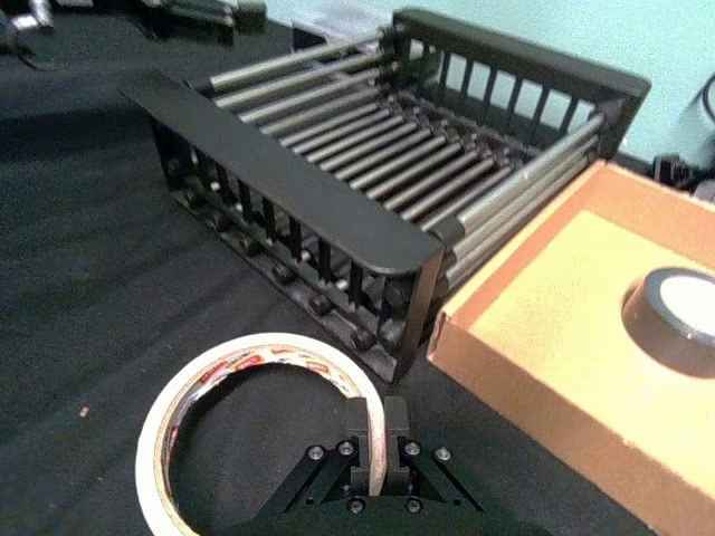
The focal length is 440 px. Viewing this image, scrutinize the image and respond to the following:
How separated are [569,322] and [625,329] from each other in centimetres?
3.2

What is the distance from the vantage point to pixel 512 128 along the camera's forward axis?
42.6cm

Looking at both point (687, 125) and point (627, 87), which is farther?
point (687, 125)

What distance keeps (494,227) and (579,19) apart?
0.282m

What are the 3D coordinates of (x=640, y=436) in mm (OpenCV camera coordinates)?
(131, 76, 204)

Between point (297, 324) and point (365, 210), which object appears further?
point (297, 324)

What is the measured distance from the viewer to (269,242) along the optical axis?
25.7cm

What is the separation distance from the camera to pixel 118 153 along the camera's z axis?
0.355 metres

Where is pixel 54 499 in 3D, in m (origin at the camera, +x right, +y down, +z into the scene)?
(-0.119, 0.088, 0.170)

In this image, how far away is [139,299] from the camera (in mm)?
246

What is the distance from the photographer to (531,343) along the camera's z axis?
0.239m

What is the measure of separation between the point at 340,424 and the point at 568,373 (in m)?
0.121

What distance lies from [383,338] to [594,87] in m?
0.235

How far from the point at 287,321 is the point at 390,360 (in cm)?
6.2

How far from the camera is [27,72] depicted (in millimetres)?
454

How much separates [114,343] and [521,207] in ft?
0.739

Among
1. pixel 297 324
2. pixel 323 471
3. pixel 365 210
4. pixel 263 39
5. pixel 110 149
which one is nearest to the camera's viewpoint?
pixel 323 471

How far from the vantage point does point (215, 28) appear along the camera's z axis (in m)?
0.273

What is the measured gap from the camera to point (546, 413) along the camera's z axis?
18.6 centimetres

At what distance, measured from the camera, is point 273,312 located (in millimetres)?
247

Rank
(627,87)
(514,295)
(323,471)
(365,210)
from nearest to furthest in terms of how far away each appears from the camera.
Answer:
(323,471)
(365,210)
(514,295)
(627,87)

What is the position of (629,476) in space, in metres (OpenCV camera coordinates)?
(0.106, 0.079, 0.171)
